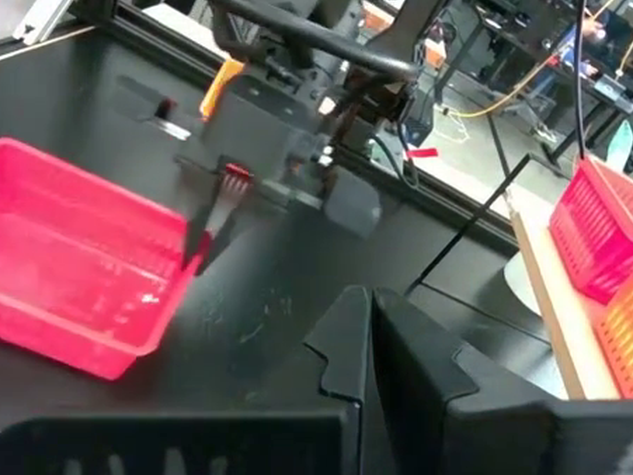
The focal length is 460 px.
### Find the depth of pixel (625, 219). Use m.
The camera is 0.289 m from pixel (625, 219).

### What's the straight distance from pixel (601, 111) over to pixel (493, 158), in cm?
128.6 cm

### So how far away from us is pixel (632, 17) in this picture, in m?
Maybe 3.292 m.

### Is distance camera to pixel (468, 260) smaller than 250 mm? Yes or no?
no

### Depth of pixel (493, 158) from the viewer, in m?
The depth is 3.144 m.

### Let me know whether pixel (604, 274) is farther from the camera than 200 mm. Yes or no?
yes

